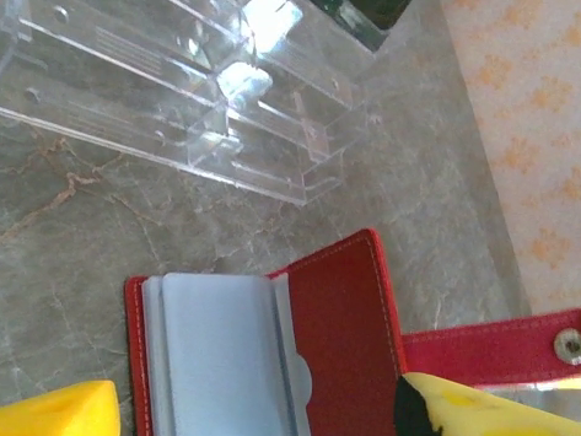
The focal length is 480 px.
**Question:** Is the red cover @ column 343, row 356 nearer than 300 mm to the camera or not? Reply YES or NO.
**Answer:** YES.

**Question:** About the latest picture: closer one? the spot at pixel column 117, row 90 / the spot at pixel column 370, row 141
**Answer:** spot at pixel column 117, row 90

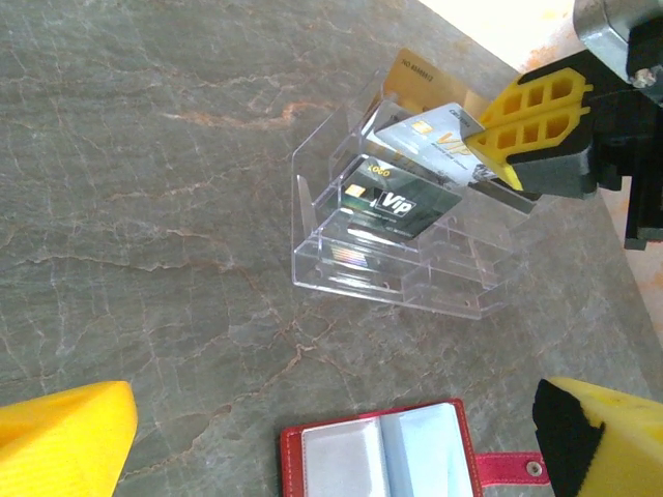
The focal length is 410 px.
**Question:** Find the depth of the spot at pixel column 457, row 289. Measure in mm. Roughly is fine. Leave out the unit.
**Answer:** 359

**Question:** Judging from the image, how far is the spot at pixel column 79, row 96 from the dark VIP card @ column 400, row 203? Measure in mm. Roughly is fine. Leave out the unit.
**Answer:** 198

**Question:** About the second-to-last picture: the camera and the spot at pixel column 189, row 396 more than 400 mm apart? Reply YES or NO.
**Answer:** NO.

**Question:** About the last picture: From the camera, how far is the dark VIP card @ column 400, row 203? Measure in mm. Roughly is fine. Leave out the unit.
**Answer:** 266

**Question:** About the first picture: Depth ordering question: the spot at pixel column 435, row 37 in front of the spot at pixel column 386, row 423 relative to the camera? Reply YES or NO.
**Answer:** NO.

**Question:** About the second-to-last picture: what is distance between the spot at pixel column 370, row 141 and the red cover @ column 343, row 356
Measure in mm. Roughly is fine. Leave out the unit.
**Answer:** 268

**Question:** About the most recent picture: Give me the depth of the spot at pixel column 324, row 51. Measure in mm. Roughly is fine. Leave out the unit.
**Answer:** 377

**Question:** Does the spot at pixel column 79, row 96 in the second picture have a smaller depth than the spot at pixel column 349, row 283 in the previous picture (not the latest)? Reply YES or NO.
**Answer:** NO.

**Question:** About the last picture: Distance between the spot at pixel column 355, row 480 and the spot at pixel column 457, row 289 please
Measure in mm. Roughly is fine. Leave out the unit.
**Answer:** 190

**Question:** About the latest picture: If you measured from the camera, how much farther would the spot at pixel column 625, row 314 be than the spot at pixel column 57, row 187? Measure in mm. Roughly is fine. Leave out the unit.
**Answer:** 380

